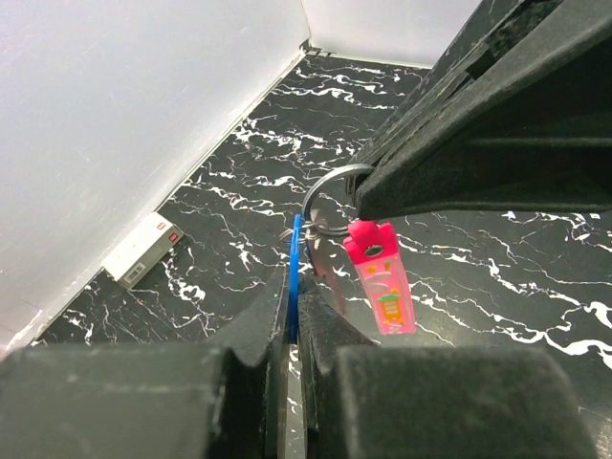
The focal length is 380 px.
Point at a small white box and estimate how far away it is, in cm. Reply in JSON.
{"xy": [142, 251], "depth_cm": 54.5}
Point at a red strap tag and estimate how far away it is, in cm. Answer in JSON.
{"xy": [382, 287], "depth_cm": 14.2}
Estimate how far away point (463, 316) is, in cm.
39.5
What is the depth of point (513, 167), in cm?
11.2
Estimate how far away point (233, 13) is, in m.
0.667
